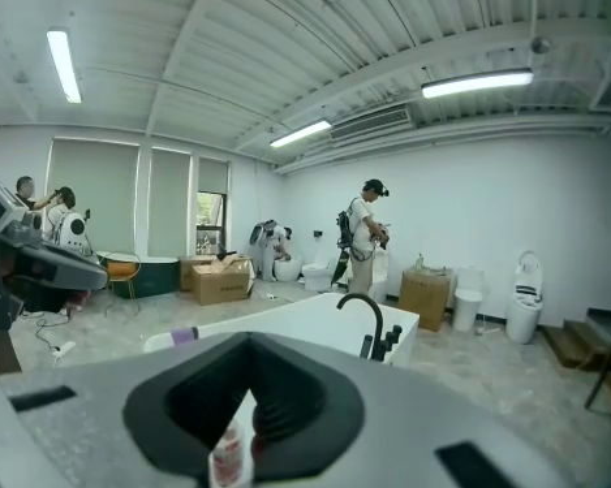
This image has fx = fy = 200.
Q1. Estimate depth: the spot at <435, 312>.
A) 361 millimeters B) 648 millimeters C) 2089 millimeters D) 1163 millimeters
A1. C

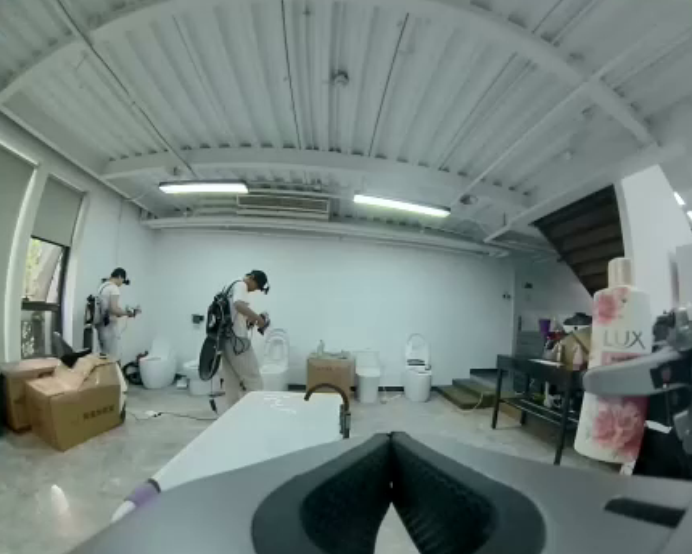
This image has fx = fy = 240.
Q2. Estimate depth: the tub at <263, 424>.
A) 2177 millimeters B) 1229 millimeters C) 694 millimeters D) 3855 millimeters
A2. B

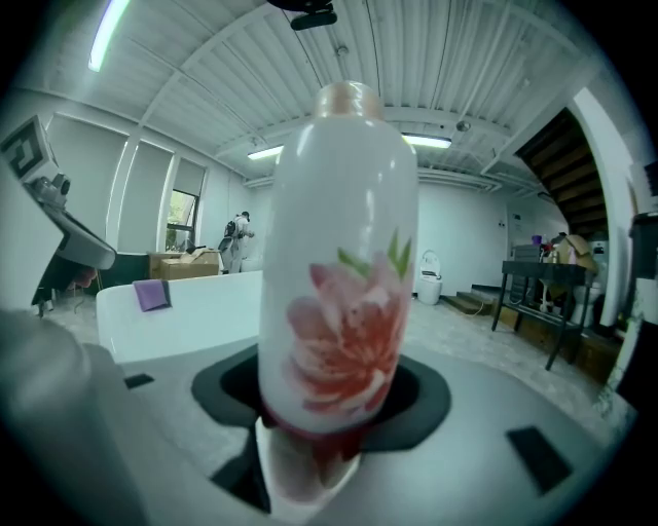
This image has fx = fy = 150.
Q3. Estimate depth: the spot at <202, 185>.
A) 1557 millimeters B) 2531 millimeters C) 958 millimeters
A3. B

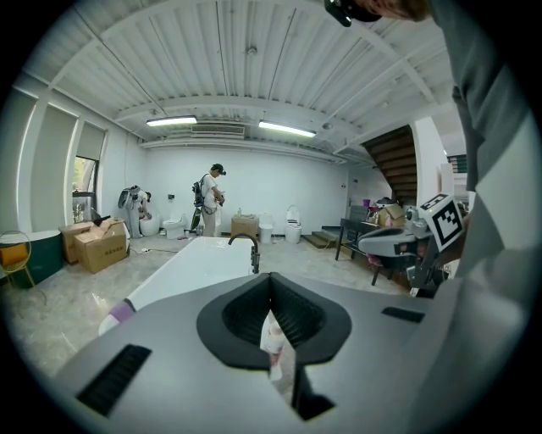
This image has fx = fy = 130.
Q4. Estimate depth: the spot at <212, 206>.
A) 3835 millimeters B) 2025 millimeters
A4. B

